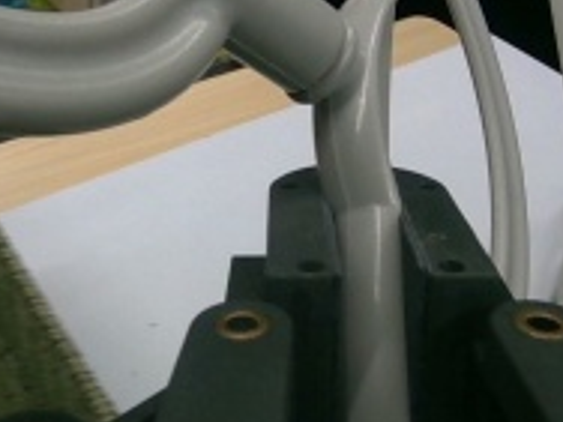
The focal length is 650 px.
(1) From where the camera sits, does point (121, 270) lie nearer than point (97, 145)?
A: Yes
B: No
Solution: A
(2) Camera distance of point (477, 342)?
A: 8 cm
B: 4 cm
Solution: A
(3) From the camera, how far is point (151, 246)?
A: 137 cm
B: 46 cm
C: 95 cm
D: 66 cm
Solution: B
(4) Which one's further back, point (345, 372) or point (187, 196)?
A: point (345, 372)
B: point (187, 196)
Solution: B
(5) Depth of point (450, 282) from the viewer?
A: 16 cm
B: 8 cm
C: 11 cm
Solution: B
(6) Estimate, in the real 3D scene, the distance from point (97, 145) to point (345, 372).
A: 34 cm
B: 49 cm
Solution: B
